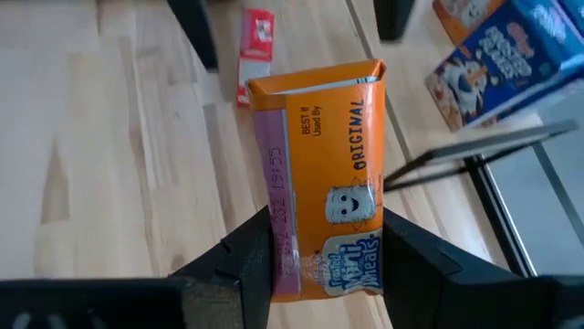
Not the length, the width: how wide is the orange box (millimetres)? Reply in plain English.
The real-world width of the orange box is close to 32 millimetres.
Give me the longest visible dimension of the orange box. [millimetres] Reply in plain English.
Based on the photo, the length of the orange box is estimated at 67 millimetres.
